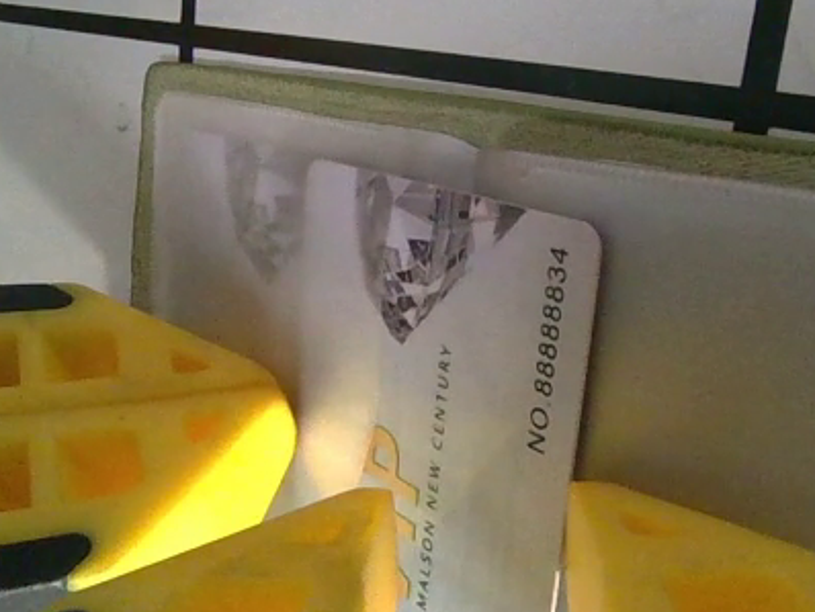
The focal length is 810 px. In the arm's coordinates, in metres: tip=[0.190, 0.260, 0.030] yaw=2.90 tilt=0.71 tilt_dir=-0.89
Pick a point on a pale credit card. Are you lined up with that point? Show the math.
Pale credit card: at (472, 385)
Going straight down, the gripper lands at: (522, 499)
Gap right in the image: about -0.007 m
Gap up in the image: about 0.014 m
Image right, in the arm's axes = (cos(yaw), sin(yaw)) = (cos(2.90), sin(2.90)) = (-0.971, 0.239)
Image up, in the arm's axes = (-sin(yaw), cos(yaw)) = (-0.239, -0.971)
Move = gap right * image right + gap up * image up = -0.007 * (-0.971, 0.239) + 0.014 * (-0.239, -0.971) = (0.003, -0.015) m
New position = tip + move = (0.190, 0.260) + (0.003, -0.015) = (0.193, 0.245) m
Length of the move = sqrt(0.003^2 + (-0.015)^2) = 0.015 m
Lined up (within 0.02 m)? 0.015 < 0.02, so yes
